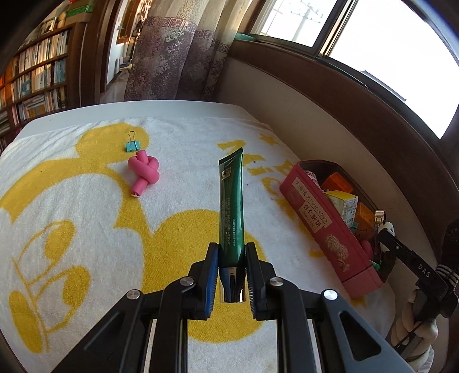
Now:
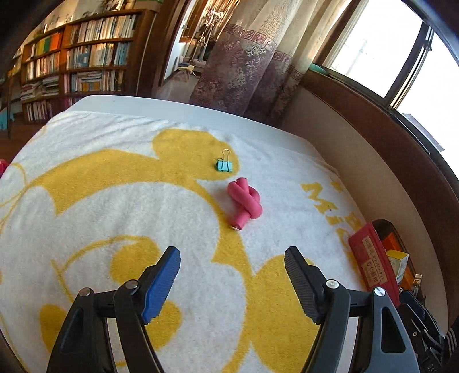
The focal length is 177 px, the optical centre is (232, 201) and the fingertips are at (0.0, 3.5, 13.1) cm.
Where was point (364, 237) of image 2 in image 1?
[294, 180]
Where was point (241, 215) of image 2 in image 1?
[138, 183]
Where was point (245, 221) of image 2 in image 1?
[144, 187]
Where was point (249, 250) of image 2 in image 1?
[148, 212]
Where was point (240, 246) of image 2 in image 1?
[139, 209]
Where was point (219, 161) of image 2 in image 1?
[128, 143]
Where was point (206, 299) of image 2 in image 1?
[108, 261]
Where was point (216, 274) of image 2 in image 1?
[116, 238]
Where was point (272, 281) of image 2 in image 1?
[172, 238]
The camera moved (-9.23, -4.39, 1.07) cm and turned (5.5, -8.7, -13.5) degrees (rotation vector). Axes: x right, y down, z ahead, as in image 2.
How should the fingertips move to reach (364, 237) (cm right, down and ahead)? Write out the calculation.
Match in image 1: (294, 180)
Lens distortion: too large to triangulate
Depth ≈ 24.3 cm
Right of the camera ≈ 23.4 cm
Down from the camera ≈ 6.3 cm
Offset = (right, down, depth) − fingertips = (23.4, 6.3, 24.3) − (0.0, 3.5, 13.1) = (23.4, 2.8, 11.2) cm
Between the fingers? no
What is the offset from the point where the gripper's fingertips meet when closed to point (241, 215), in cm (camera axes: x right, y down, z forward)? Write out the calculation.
Match in image 1: (138, 183)
Lens distortion: too large to triangulate
Depth ≈ 20.9 cm
Right of the camera = (x − centre x) × depth / focal length = (241 − 232) × 20.9 / 177 = 1.1 cm
Down from the camera = (y − centre y) × depth / focal length = (215 − 201) × 20.9 / 177 = 1.7 cm
Offset = (right, down, depth) − fingertips = (1.1, 1.7, 20.9) − (0.0, 3.5, 13.1) = (1.1, -1.8, 7.8) cm
Between the fingers? no
